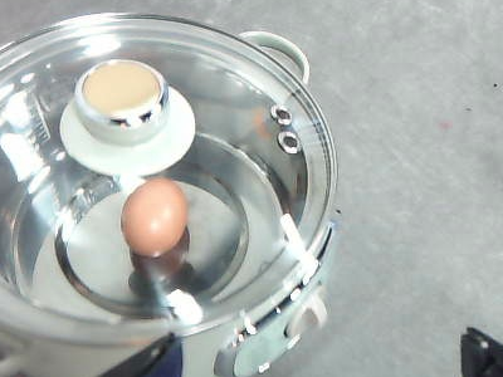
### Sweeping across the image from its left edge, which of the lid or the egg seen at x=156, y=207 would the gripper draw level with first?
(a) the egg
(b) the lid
(b) the lid

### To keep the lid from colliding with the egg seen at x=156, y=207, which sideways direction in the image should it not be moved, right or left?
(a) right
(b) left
(a) right

